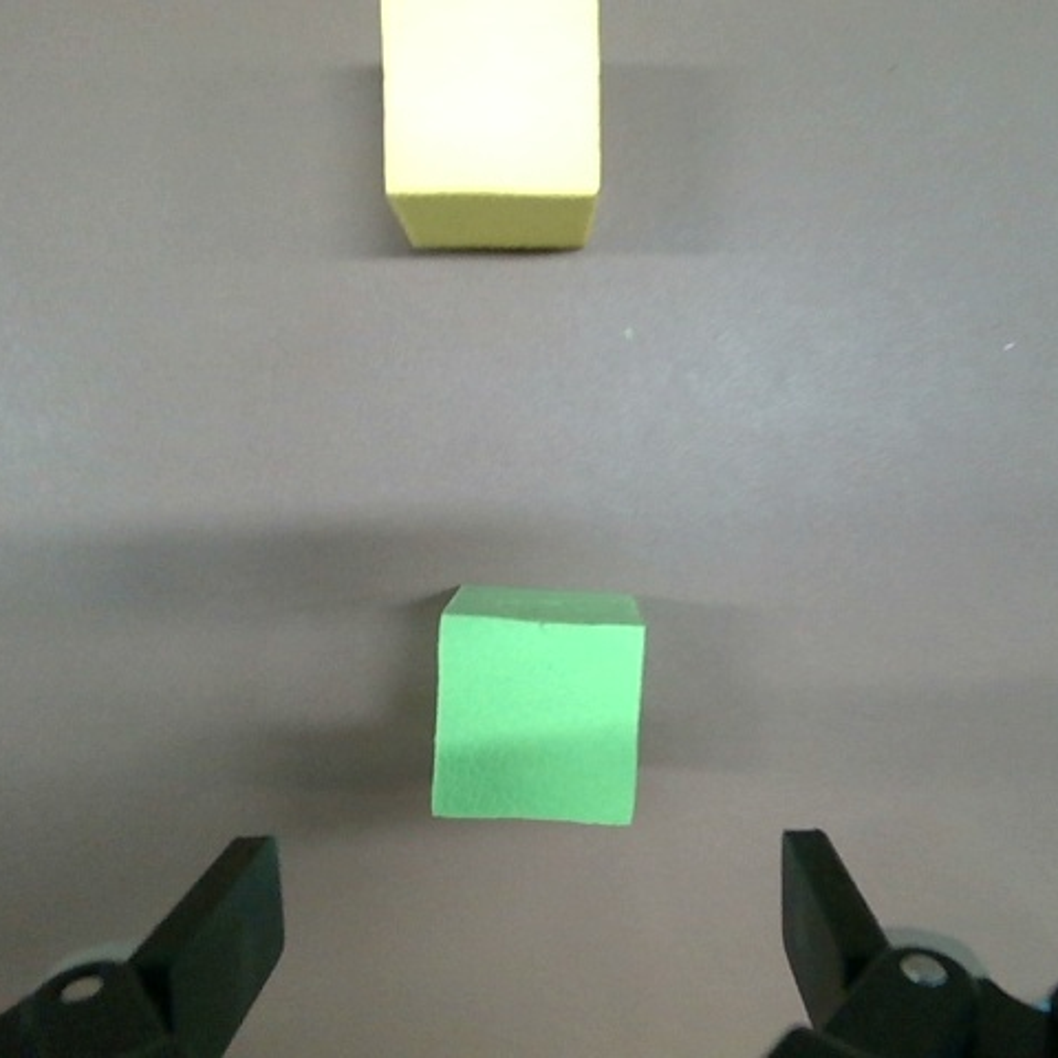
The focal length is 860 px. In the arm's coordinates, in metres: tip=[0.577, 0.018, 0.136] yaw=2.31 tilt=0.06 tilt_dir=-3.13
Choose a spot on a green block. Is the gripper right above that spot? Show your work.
Green block: pixel (543, 702)
Where the gripper would land: (537, 711)
Gap right in the picture ≈ 0.002 m
Gap up in the picture ≈ 0.002 m
Picture right, in the arm's axes = (cos(yaw), sin(yaw)) = (cos(2.31), sin(2.31)) = (-0.674, 0.739)
Picture up, in the arm's axes = (-sin(yaw), cos(yaw)) = (-0.739, -0.674)
Move = gap right × picture right + gap up × picture up = 0.002 × (-0.674, 0.739) + 0.002 × (-0.739, -0.674) = (-0.003, 0.000) m
New position = tip + move = (0.577, 0.018) + (-0.003, 0.000) = (0.574, 0.018) m
Length of the move = √((-0.003)² + 0.000²) = 0.003 m
Lined up (within 0.02 m)? 0.003 < 0.02, so yes
